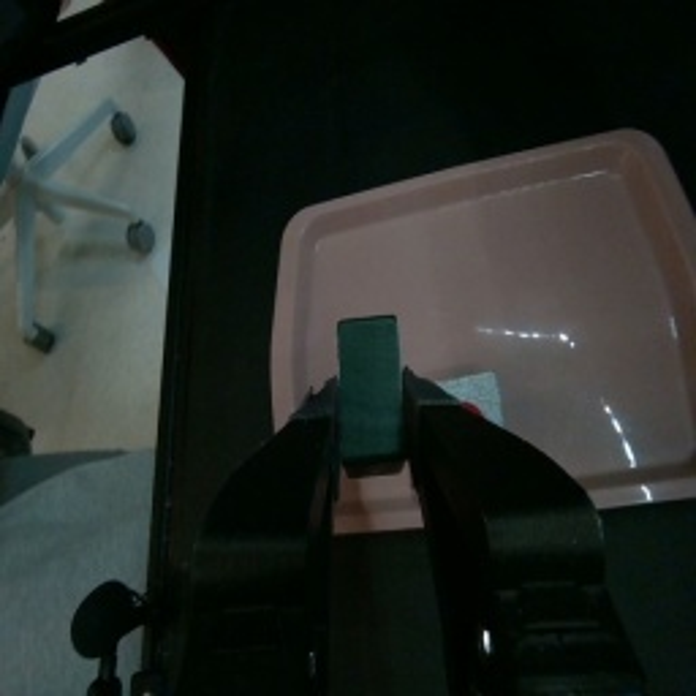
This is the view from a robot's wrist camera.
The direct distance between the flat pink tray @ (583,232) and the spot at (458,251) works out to 2.9 inches.
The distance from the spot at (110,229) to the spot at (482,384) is 45.4 inches.
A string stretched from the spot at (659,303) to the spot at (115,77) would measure 61.3 inches.
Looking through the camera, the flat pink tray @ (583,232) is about 10.1 inches away.
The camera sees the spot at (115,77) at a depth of 52.5 inches.
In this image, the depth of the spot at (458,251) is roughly 10.7 inches.
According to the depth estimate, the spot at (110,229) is 43.9 inches from the camera.
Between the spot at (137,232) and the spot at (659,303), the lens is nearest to the spot at (659,303).
